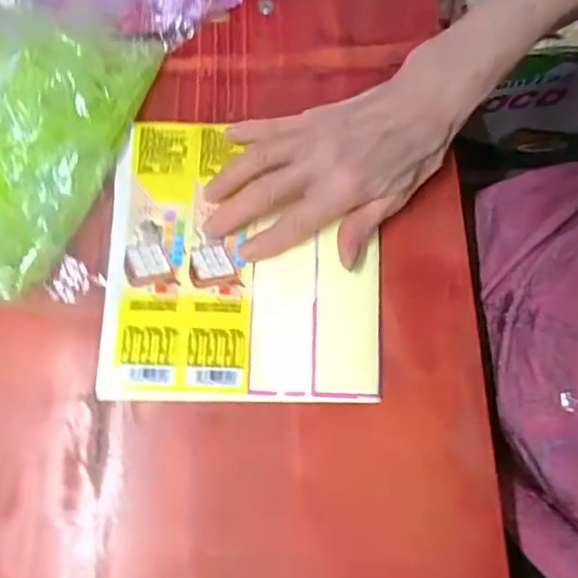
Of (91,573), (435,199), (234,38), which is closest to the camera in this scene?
(91,573)

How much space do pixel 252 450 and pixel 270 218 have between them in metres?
0.139

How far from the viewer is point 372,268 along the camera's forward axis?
13.25 inches

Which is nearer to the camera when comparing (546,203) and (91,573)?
(91,573)

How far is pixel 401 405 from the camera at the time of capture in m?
0.329

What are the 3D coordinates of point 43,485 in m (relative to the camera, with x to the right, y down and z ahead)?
(-0.143, 0.115, 0.324)

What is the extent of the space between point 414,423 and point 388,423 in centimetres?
1.6

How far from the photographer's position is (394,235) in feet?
1.167

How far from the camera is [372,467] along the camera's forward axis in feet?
1.059

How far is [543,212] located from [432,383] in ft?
0.497

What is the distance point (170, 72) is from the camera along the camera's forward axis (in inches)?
14.88

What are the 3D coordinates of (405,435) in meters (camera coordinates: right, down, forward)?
(0.068, 0.086, 0.325)

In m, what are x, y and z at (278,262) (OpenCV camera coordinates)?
(-0.006, -0.017, 0.346)

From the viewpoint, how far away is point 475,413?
32.5cm

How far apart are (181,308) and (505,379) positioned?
21.4cm

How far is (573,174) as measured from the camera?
0.395 metres

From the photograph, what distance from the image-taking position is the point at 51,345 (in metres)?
0.337

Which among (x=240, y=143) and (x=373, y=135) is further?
(x=240, y=143)

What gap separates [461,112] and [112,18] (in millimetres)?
234

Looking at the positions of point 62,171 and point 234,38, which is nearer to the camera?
point 62,171

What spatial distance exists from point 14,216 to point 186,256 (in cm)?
10.3

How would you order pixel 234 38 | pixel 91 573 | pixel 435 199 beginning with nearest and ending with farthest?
1. pixel 91 573
2. pixel 435 199
3. pixel 234 38

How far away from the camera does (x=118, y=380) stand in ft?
1.091
